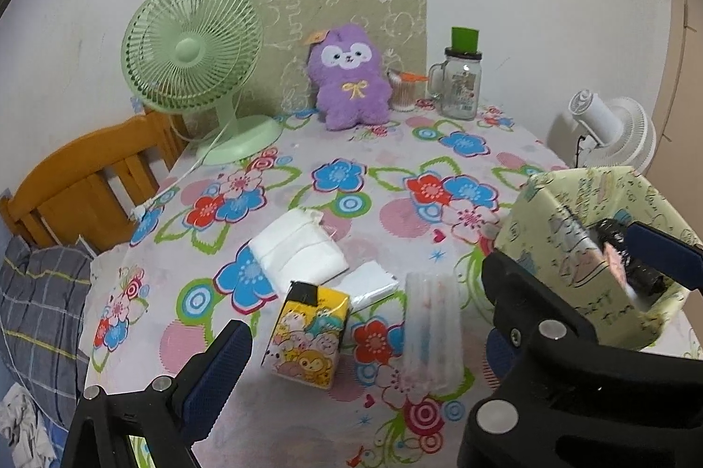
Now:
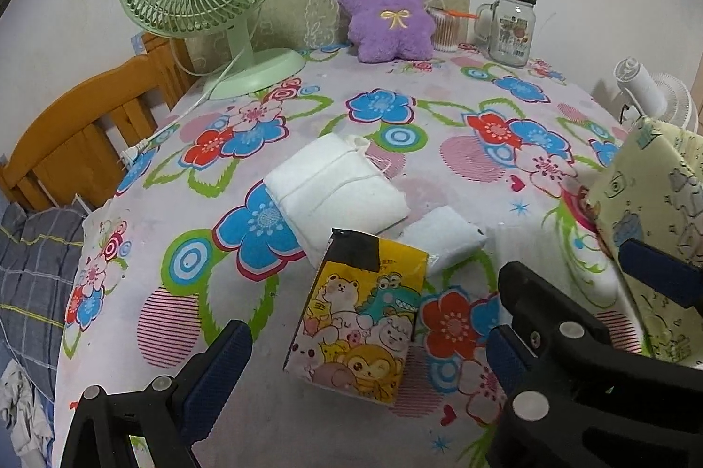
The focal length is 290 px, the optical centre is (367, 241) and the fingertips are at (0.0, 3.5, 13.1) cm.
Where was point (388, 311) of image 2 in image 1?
[322, 330]
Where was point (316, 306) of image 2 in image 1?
[280, 327]
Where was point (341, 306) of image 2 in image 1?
[295, 328]
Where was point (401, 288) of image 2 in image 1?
[330, 316]
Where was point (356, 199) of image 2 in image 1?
[310, 259]
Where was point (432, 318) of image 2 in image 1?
[360, 337]
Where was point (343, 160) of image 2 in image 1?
[302, 230]
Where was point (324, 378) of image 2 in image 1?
[285, 370]
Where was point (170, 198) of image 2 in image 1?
[177, 253]
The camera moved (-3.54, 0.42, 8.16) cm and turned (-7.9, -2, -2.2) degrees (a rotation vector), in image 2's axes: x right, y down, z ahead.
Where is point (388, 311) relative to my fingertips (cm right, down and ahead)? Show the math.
In image 1: (322, 330)
Lens distortion: small
Corrected for the turn = (322, 330) rotated by (7.9, 2, 2.2) degrees = (331, 286)
Disparity in x = 331 - 388 = -57 px
Pixels from centre = 331 - 367 = -36 px
Depth = (focal length · move right - pixels from centre · move ahead) / disparity = (290 · (-3.54) - (-36) · 8.16) / (-57) = (-1026.6 - (-293.76)) / (-57) = -732.84 / (-57) = 12.9 cm
Right of the camera = (x - centre x) · depth / focal length = (388 - 367) · 12.9 / 290 = 0.9 cm
Down from the camera = (y - centre y) · depth / focal length = (311 - 241) · 12.9 / 290 = 3.1 cm
Offset = (right, down, depth) - fingertips = (0.9, 3.1, 12.9) - (0.0, 3.5, 13.1) = (0.9, -0.4, -0.2) cm
Is that point where the fingertips would close? yes
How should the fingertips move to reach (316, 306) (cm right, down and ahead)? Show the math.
In image 1: (280, 327)
Lens distortion: too large to triangulate
Depth ≈ 12.3 cm
Right of the camera = (x - centre x) · depth / focal length = (316 - 367) · 12.3 / 290 = -2.2 cm
Down from the camera = (y - centre y) · depth / focal length = (306 - 241) · 12.3 / 290 = 2.8 cm
Offset = (right, down, depth) - fingertips = (-2.2, 2.8, 12.3) - (0.0, 3.5, 13.1) = (-2.2, -0.7, -0.8) cm
Is that point where the fingertips would close? maybe
